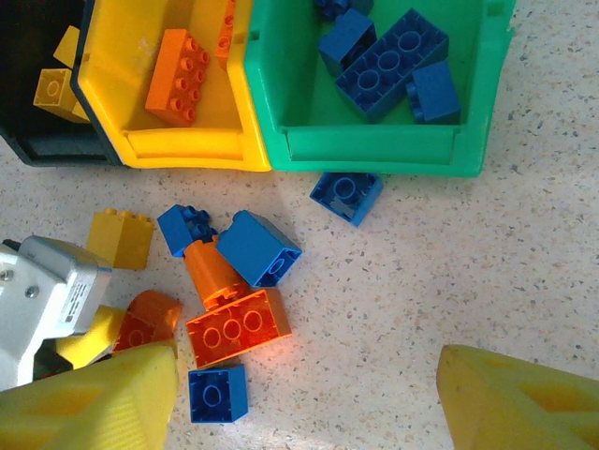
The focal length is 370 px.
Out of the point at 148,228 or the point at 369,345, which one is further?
the point at 148,228

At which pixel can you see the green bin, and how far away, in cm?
[374, 145], 19.8 cm

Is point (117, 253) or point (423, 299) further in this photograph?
point (117, 253)

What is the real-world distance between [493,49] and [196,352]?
0.232 metres

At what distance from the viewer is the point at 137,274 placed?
295 millimetres

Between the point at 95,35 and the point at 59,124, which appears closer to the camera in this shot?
the point at 95,35

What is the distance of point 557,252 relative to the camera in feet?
0.642

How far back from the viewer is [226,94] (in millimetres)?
283

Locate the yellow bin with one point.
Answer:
(187, 149)

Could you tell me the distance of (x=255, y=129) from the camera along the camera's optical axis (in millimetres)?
212

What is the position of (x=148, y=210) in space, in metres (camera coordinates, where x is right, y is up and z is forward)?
(-0.126, 0.015, 0.301)

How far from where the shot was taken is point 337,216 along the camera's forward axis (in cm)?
24.2

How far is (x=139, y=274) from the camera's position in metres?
0.294

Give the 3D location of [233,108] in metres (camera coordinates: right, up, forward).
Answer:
(-0.051, 0.092, 0.279)

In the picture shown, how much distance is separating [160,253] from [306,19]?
200mm

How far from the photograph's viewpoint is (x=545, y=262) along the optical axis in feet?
0.646

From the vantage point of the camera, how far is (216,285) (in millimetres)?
233

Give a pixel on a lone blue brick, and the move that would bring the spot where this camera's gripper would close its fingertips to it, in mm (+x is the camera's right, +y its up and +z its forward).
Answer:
(347, 194), offset (27, 55, 129)

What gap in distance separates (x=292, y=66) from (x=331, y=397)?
205mm

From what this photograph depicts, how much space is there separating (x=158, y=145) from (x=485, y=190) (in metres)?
0.212
